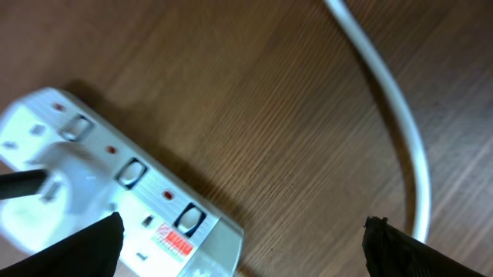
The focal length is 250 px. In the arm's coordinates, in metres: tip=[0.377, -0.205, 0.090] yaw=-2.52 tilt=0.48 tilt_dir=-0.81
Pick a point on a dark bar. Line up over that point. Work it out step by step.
Dark bar: pixel (21, 183)
Where the gripper would land: (253, 188)
Offset right in the picture ~ -0.124 m
Offset up in the picture ~ 0.010 m
Picture right, in the arm's axes = (cos(yaw), sin(yaw)) = (cos(-2.52), sin(-2.52)) = (-0.813, -0.582)
Picture up, in the arm's axes = (-sin(yaw), cos(yaw)) = (0.582, -0.813)
Move = offset right * picture right + offset up * picture up = -0.124 * (-0.813, -0.582) + 0.010 * (0.582, -0.813) = (0.107, 0.064) m
New position = tip + move = (0.377, -0.205) + (0.107, 0.064) = (0.484, -0.141) m
Distance to move = sqrt(0.107**2 + 0.064**2) = 0.125 m
Lined up to begin with (within 0.02 m)? 0.125 >= 0.02, so no
